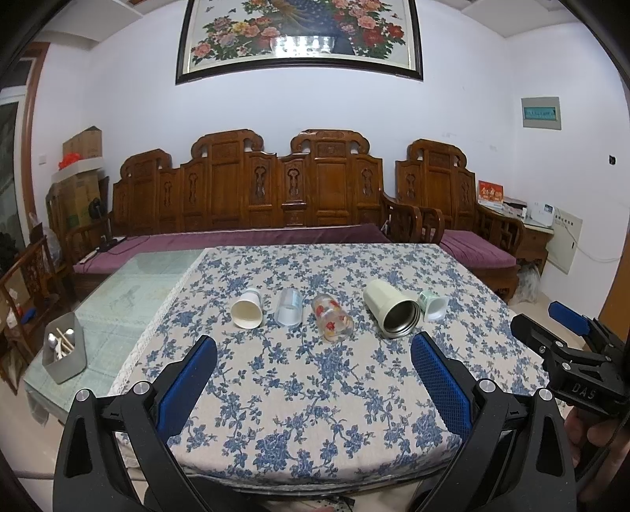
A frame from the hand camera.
[request] Can you estimate how far the white paper cup at (247, 310) is from the carved wooden sofa at (251, 197)? Tell me briefly.
[reply] Around 1188 millimetres, point to point.
[request] Can you estimate how far the small green-white cup at (433, 305) is from the spot at pixel (417, 226)? Tell me briefly.
[reply] Around 615 millimetres, point to point.
[request] Can you estimate how far the spot at pixel (200, 294) is from the spot at pixel (192, 180)? Tell me briefly.
[reply] Around 1208 millimetres, point to point.
